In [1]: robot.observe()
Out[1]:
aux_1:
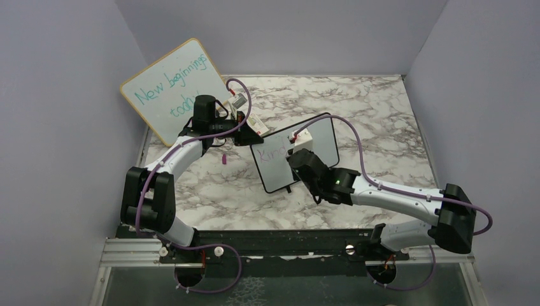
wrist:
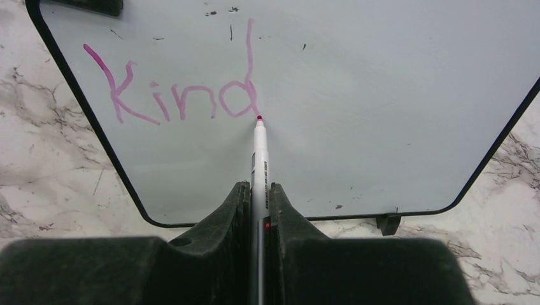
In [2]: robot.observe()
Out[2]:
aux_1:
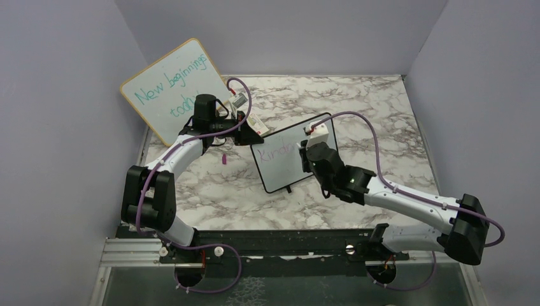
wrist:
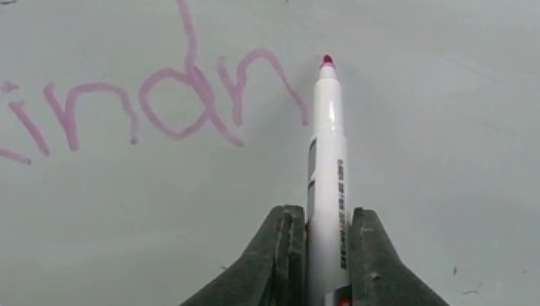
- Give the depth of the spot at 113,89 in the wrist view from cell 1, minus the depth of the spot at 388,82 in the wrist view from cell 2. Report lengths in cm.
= -3.3
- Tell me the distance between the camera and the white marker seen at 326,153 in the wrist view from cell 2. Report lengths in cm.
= 15.6
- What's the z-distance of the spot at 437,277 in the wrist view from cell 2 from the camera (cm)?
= 25.8
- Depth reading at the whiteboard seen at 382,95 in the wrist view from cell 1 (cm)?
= 18.0
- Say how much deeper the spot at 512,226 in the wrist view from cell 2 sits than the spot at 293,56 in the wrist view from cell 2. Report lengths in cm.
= 3.9
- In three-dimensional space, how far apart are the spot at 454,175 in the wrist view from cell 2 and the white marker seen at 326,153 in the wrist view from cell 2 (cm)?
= 8.8
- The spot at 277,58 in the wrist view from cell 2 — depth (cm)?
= 20.2
